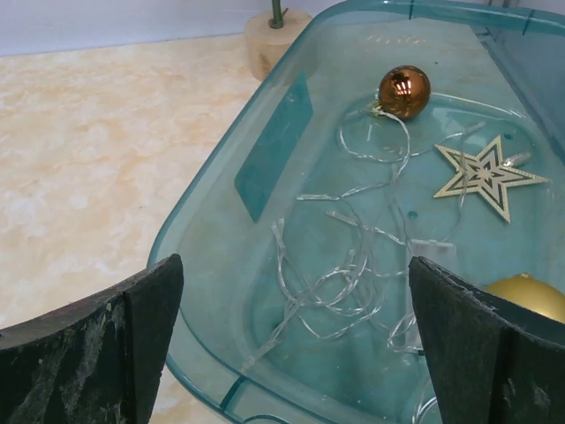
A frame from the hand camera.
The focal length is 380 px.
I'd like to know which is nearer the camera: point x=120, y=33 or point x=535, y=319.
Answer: point x=535, y=319
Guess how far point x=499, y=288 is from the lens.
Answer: About 215 millimetres from the camera.
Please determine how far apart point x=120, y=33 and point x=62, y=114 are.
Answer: The distance is about 166 millimetres.
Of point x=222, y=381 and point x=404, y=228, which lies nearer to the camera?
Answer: Point x=222, y=381 is in front.
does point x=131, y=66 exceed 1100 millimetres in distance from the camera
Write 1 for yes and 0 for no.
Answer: 0
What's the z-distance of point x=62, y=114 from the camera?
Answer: Roughly 421 millimetres.
